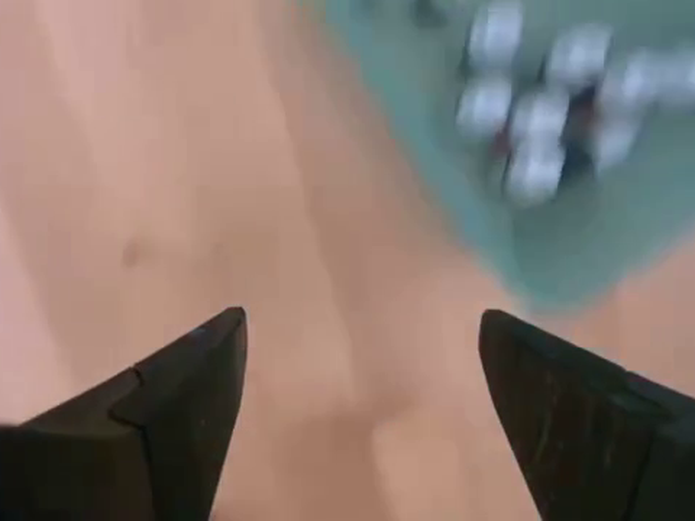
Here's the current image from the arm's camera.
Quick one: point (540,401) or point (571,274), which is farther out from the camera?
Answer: Point (571,274) is farther.
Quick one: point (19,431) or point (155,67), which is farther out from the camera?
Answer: Point (155,67) is farther.
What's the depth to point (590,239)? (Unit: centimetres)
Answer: 24.1 centimetres.
